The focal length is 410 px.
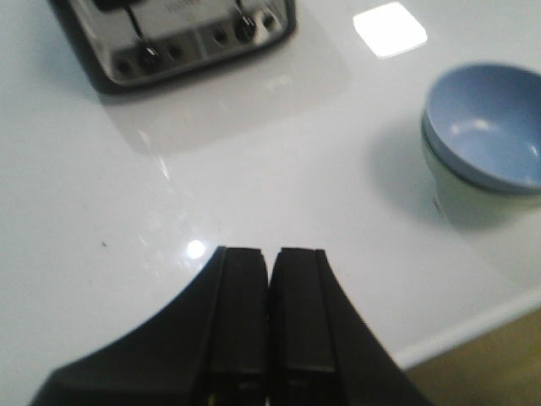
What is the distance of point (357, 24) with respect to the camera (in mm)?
552

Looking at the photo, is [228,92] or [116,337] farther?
[228,92]

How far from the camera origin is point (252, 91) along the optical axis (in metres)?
0.49

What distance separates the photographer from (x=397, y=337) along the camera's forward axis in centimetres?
31.6

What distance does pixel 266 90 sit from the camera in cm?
49.4

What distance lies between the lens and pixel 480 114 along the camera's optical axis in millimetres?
400

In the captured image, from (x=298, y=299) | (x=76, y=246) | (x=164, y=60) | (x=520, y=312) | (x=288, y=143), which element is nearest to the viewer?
(x=298, y=299)

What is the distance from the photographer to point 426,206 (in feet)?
1.24

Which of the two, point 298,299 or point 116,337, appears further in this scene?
point 116,337

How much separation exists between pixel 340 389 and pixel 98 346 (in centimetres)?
32.0

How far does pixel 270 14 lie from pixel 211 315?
1.505 ft

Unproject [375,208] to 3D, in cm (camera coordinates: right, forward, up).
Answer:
(9.7, 38.4, -2.2)

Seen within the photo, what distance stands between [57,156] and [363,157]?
336 millimetres

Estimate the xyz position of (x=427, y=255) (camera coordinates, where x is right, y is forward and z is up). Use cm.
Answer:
(13.2, 35.2, -6.0)

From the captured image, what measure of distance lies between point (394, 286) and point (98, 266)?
26.0cm

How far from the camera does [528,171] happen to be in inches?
14.66

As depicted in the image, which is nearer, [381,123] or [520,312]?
[520,312]

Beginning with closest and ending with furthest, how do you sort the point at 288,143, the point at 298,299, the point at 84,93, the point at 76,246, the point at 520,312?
the point at 298,299
the point at 520,312
the point at 76,246
the point at 288,143
the point at 84,93

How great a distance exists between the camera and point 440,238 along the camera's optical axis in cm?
36.0

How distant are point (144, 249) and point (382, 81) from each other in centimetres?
32.2

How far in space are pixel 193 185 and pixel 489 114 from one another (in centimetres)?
29.6

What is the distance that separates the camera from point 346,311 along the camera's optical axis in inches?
3.46

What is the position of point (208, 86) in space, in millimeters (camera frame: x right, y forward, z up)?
(-77, 507, 119)
